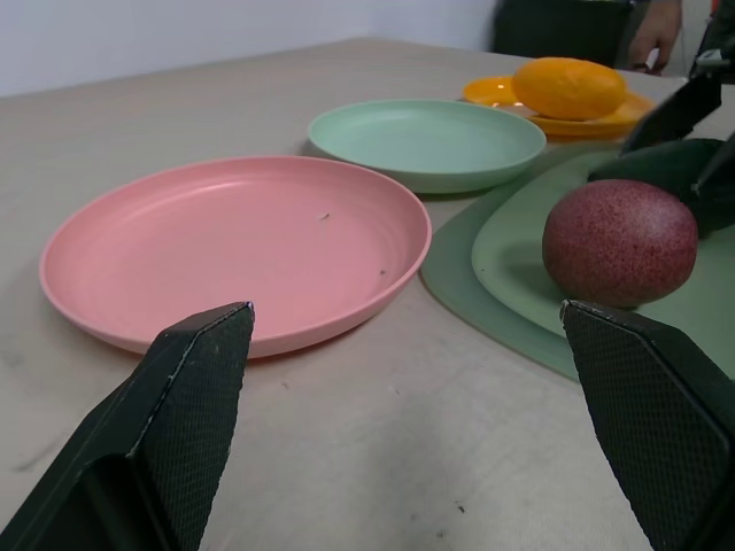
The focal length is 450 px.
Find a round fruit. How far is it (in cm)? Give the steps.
Position in the image: (563, 88)
Edges: (512, 88), (625, 88)
Apparent span = 625 - 512 = 113 px
Physical span ~ 10.5 cm
Depth = focal length * physical span / apparent span = 450 * 10.5 / 113 = 41.8 cm
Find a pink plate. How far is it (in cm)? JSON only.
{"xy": [317, 240], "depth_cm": 26.3}
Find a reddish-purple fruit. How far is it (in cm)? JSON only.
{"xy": [618, 235], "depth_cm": 18.4}
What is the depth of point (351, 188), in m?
0.30
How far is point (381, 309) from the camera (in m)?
0.20
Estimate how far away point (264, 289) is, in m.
0.23
